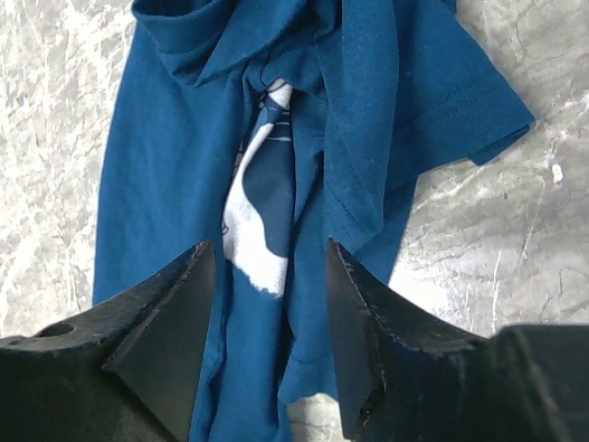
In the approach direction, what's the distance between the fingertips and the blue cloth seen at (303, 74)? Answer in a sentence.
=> The fingertips would come level with the blue cloth seen at (303, 74) after a forward move of 0.095 metres.
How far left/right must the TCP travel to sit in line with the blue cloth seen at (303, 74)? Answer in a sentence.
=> To line the gripper up with the blue cloth seen at (303, 74), it needs to move 0.014 metres right.
